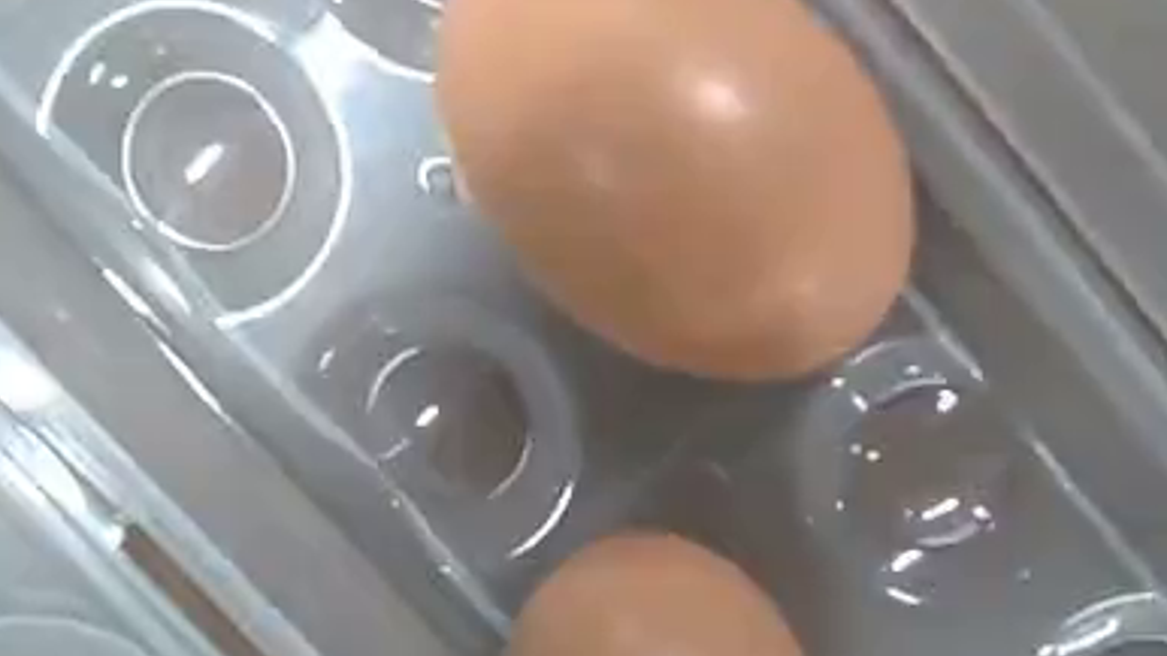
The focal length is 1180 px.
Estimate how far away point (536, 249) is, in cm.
13.2
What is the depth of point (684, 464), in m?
0.163
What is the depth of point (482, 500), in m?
0.164
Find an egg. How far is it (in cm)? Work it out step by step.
Location: (678, 152)
Endpoints: (540, 285), (803, 6)
Apparent size = sqrt((803 - 540)**2 + (285 - 6)**2) = 383 px
Physical size ~ 4.2 cm
Depth = focal length * physical size / apparent size = 1180 * 4.2 / 383 = 12.9 cm
